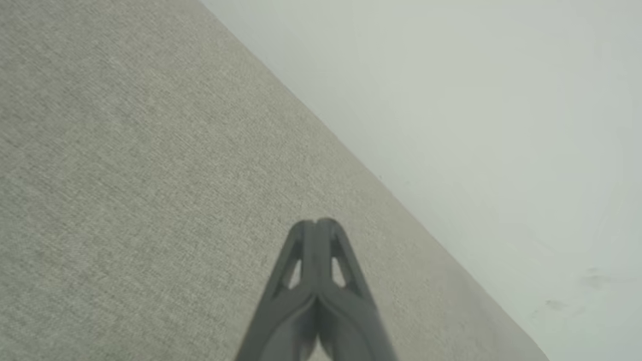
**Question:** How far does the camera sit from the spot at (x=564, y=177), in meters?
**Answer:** 0.686 metres

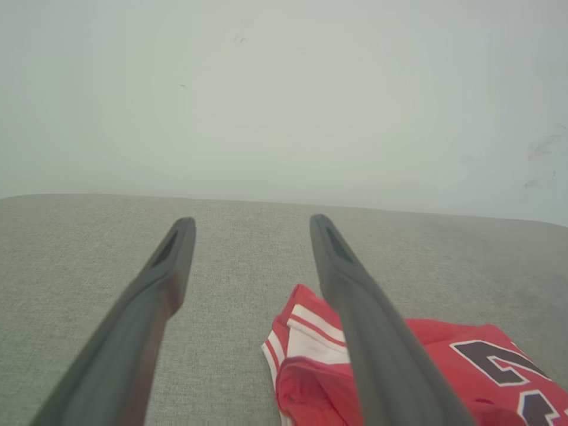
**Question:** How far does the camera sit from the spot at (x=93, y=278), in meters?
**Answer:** 0.284 metres

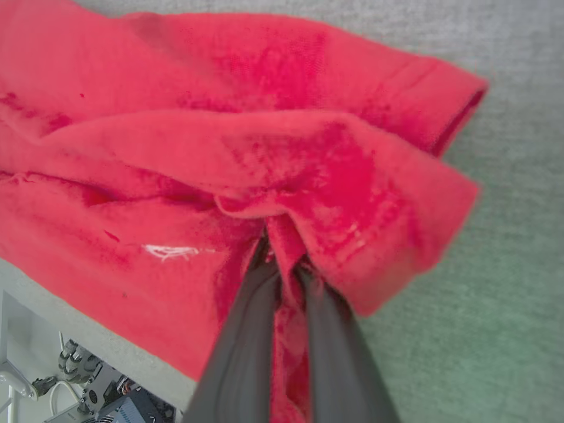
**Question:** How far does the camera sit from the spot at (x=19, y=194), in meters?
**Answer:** 0.158 metres

